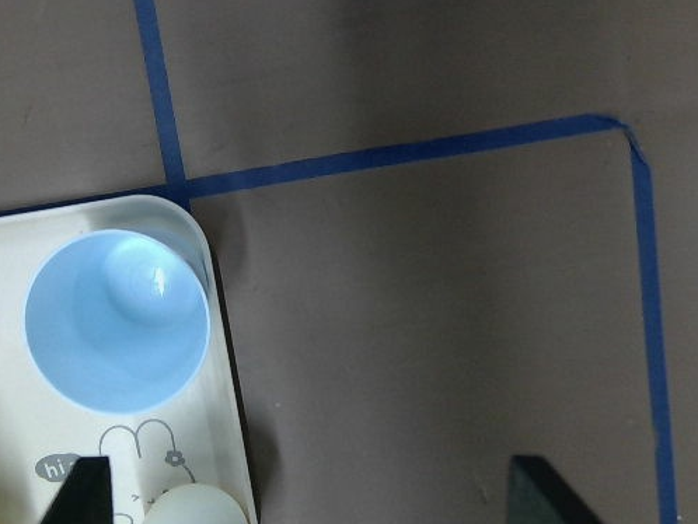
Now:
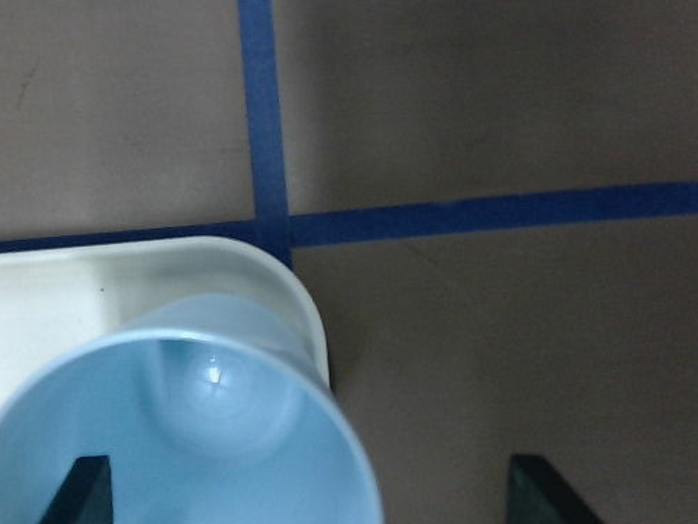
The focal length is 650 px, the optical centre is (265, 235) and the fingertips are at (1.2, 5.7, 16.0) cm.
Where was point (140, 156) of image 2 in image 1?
[96, 151]
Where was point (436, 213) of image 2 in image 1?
[270, 172]
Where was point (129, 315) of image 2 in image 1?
[98, 245]
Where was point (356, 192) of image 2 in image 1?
[223, 163]
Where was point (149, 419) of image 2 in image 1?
[114, 305]
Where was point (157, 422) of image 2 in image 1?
[119, 306]
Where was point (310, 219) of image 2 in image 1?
[198, 181]
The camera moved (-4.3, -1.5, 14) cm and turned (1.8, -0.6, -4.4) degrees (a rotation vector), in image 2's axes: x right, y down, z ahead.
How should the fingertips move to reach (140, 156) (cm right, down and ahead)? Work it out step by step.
In image 1: (96, 151)
Lens distortion: small, but there's too little parallax to triangulate reliably
Depth ~ 19.2 cm
Right of the camera = (x - centre x) * depth / focal length = (140 - 265) * 19.2 / 650 = -3.7 cm
Down from the camera = (y - centre y) * depth / focal length = (156 - 235) * 19.2 / 650 = -2.3 cm
From the fingertips = (right, down, depth) - fingertips = (-3.7, -2.3, 19.2) - (1.2, 5.7, 16.0) = (-4.9, -8.0, 3.2) cm
Would closing now pinch that exact spot? no
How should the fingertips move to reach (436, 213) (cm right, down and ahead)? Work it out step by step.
In image 1: (270, 172)
Lens distortion: small
Without the rotation = (270, 172) rotated by (-1.8, 0.6, 4.4) degrees = (281, 193)
Parallax in x = 281 - 436 = -155 px
Pixels from centre = 281 - 265 = 16 px
Depth = (focal length * move right - pixels from centre * move ahead) / parallax = (650 * (-4.3) - 16 * 14) / (-155) = (-2795 - 224) / (-155) = -3019 / (-155) = 19.5 cm
Right of the camera = (x - centre x) * depth / focal length = (436 - 265) * 19.5 / 650 = 5.1 cm
Down from the camera = (y - centre y) * depth / focal length = (213 - 235) * 19.5 / 650 = -0.7 cm
From the fingertips = (right, down, depth) - fingertips = (5.1, -0.7, 19.5) - (1.2, 5.7, 16.0) = (3.9, -6.4, 3.5) cm
Would closing now pinch that exact spot? no
